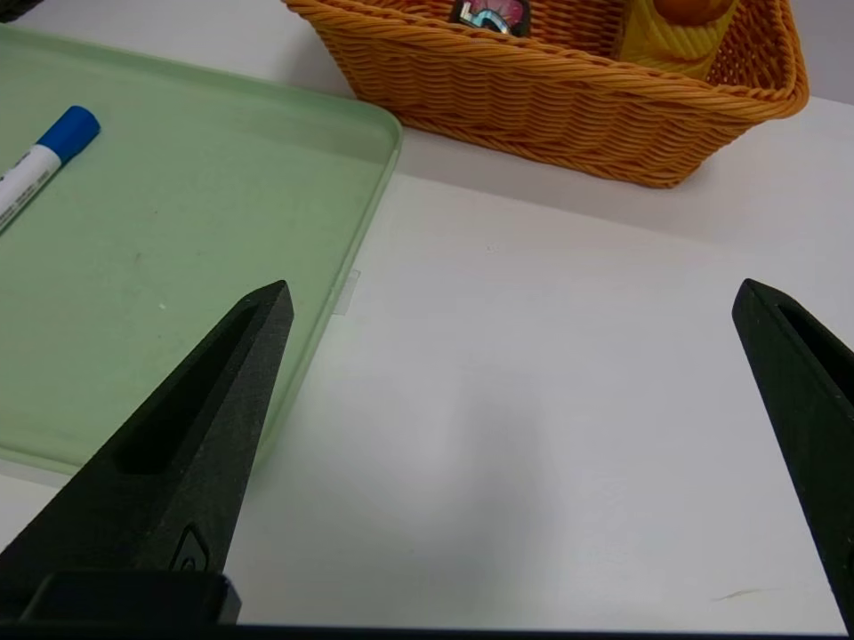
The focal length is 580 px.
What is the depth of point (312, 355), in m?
0.273
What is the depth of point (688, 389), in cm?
28.7
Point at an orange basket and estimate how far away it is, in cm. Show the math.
Position in the image: (529, 96)
Opposite edges: (356, 93), (807, 93)
Span in pixels = 807 − 356 = 451 px
Physical span ≈ 25.9 cm
Distance = focal length × physical span / span in pixels = 580 × 25.9 / 451 = 33.3 cm
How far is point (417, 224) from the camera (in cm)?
33.4
